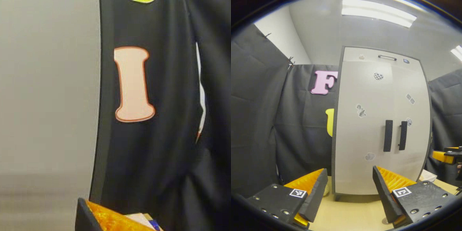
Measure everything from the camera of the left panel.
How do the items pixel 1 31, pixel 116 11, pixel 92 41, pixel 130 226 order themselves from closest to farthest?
1. pixel 130 226
2. pixel 1 31
3. pixel 92 41
4. pixel 116 11

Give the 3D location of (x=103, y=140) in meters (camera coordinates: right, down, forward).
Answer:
(-0.014, 0.037, 0.330)

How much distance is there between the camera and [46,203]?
318mm

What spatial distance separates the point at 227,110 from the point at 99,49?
822 millimetres

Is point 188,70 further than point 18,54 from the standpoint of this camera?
Yes

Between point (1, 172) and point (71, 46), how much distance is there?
0.19m

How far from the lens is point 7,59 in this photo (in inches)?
10.07

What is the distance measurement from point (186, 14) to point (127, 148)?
0.73 meters

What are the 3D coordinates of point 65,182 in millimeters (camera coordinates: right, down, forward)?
(-61, 101, 320)

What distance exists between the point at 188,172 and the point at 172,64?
55.0 cm

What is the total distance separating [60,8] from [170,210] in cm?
117.1

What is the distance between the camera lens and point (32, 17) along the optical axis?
25.9cm

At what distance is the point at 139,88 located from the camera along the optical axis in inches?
39.05

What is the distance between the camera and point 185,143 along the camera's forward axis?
1.12 meters

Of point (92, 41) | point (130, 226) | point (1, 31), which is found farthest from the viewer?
point (92, 41)

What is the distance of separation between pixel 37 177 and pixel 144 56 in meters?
0.81

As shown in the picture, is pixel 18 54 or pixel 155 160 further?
pixel 155 160

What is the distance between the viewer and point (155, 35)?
1034 millimetres

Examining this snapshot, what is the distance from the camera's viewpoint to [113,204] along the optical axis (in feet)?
3.32

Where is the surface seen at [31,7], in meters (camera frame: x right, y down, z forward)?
(-0.089, -0.143, 0.256)

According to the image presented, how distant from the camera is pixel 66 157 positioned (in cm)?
31.2

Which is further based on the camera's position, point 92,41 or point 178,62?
point 178,62

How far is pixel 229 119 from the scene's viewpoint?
0.95 meters
